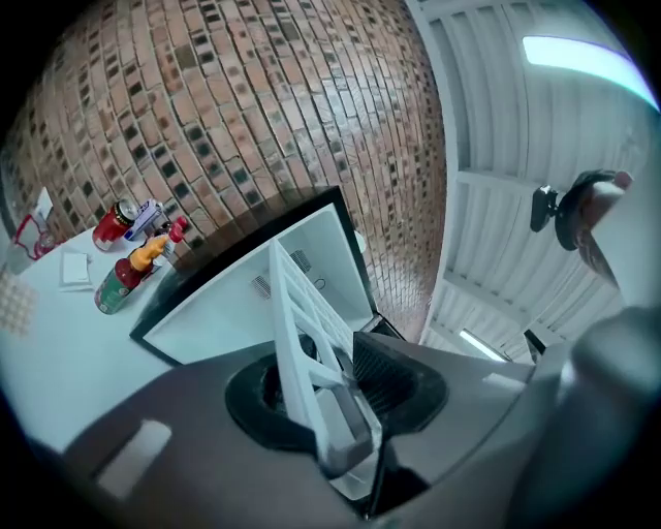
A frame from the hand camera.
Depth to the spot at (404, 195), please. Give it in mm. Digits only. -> 831
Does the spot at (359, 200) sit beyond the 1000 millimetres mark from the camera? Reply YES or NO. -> NO
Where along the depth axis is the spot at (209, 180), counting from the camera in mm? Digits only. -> 368
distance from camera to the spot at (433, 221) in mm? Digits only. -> 1141
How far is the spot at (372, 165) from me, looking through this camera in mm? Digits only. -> 640
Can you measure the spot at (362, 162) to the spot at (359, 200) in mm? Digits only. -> 171
